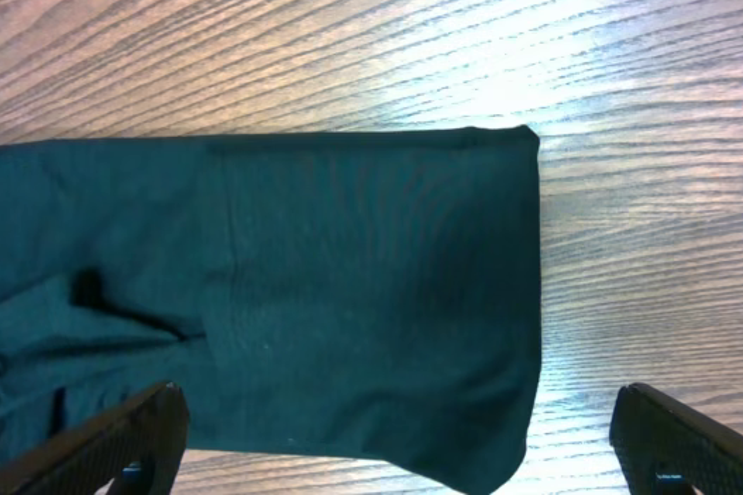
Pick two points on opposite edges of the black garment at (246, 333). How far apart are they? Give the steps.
Actual span ≈ 20.3 cm
Edges: (246, 136), (246, 450)
Apparent span = 450 − 136 = 314 px
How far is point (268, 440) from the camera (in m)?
0.296
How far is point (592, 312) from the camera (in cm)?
24.2
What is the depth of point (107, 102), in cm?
29.0
